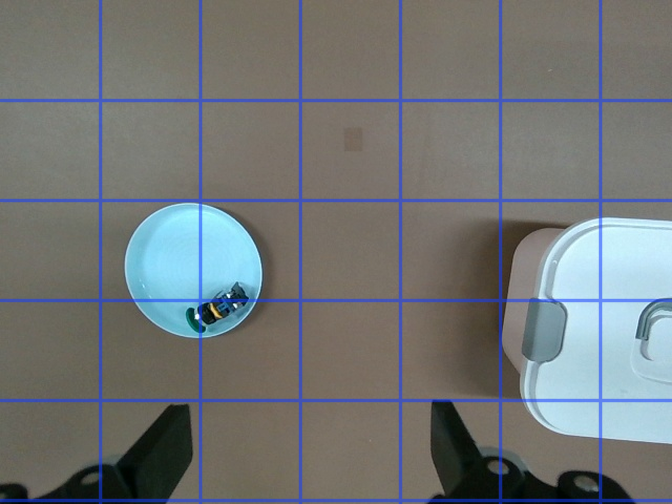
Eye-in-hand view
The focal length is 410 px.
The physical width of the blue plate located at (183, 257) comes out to 0.181 meters.
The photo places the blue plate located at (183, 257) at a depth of 0.553 meters.
